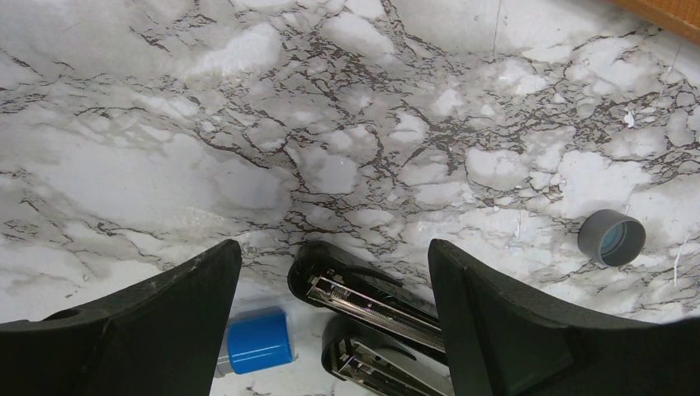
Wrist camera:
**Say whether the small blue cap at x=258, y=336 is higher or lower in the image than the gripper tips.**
Lower.

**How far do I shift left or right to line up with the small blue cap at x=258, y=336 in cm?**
Left by 4.3 centimetres.

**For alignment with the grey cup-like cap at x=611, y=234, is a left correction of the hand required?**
Nope.

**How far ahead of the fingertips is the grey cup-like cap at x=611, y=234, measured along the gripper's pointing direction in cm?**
4.6 centimetres.

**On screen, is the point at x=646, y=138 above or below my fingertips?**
Above.

